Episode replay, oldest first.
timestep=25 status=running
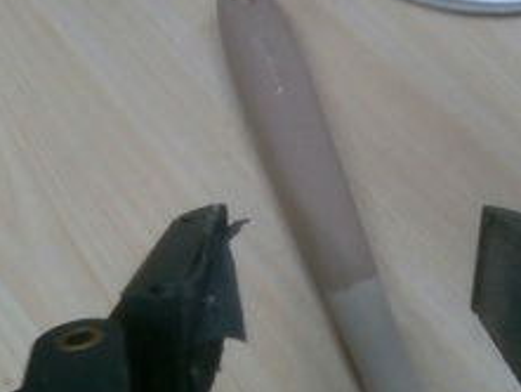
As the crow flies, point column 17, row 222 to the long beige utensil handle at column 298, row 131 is 9cm.
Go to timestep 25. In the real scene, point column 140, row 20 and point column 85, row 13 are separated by 2cm, point to point.
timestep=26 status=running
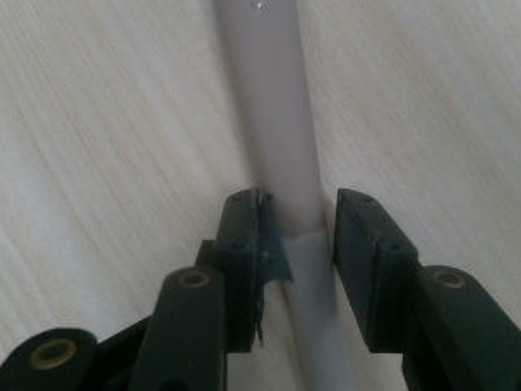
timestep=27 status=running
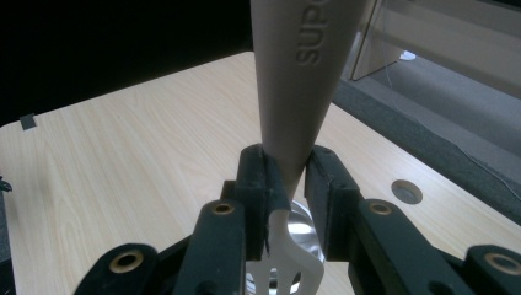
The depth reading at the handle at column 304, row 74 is 6cm.
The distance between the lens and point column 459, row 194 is 44cm.
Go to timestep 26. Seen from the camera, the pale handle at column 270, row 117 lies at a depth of 11cm.
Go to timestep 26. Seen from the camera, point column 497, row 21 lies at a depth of 12cm.
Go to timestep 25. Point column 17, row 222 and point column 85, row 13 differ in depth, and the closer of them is point column 17, row 222.
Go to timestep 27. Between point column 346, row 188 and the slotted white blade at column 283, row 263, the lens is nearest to point column 346, row 188.
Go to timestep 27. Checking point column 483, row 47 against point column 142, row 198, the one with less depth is point column 142, row 198.
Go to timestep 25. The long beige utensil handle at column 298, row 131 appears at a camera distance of 16cm.
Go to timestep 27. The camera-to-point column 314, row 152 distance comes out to 10cm.
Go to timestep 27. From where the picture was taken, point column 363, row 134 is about 53cm away.
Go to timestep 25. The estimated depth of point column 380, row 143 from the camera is 16cm.
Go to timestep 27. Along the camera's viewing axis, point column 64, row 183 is 41cm out.
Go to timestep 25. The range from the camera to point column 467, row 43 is 18cm.
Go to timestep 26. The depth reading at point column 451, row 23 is 12cm.
